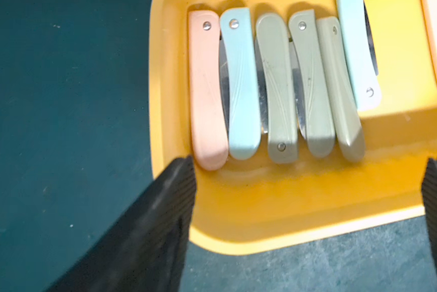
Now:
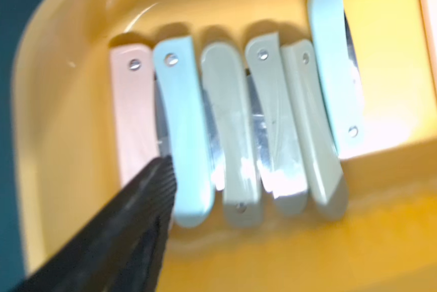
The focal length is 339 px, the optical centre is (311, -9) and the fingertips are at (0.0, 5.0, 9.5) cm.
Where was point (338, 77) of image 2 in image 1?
[358, 47]
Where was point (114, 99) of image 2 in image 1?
[190, 51]
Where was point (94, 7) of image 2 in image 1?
out of view
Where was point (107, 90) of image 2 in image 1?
[186, 44]
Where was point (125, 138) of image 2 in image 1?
[197, 82]
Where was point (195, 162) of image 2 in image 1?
[248, 106]
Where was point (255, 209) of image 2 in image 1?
[293, 149]
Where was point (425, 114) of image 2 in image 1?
[426, 86]
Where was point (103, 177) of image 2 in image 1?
[179, 111]
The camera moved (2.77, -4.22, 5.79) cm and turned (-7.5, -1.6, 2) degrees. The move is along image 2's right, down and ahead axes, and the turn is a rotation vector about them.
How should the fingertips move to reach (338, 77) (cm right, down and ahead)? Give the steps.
In image 1: (358, 47)
Lens distortion: small
With the camera's turn undone = (358, 47) rotated by (7.5, 1.6, -2) degrees = (368, 0)
Shift in y = 0 − 77 = -77 px
Pixels from centre = 0 − (-9) = 9 px
Depth = (focal length × move down − pixels from centre × move ahead) ÷ shift = (339 × (-4.22) − 9 × 5.79) ÷ (-77) = (-1430.58 − 52.11) ÷ (-77) = -1482.69 ÷ (-77) = 19.3 cm
Right of the camera ≈ 1.5 cm
Down from the camera ≈ 4.6 cm
Offset = (right, down, depth) − fingertips = (1.5, 4.6, 19.3) − (0.0, 5.0, 9.5) = (1.5, -0.4, 9.8) cm
Between the fingers? no
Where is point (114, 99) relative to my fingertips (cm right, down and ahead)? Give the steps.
In image 1: (190, 51)
Lens distortion: small
With the camera's turn undone = (190, 51) rotated by (7.5, 1.6, -2) degrees = (204, 10)
Shift in x = 204 − 114 = 90 px
Pixels from centre = 204 − 311 = -107 px
Depth = (focal length × move right − pixels from centre × move ahead) ÷ shift = (339 × 2.77 − (-107) × 5.79) ÷ 90 = (939.03 − (-619.53)) ÷ 90 = 1558.56 ÷ 90 = 17.3 cm
Right of the camera ≈ -10.1 cm
Down from the camera ≈ 5.2 cm
Offset = (right, down, depth) − fingertips = (-10.1, 5.2, 17.3) − (0.0, 5.0, 9.5) = (-10.1, 0.2, 7.8) cm
Between the fingers? no
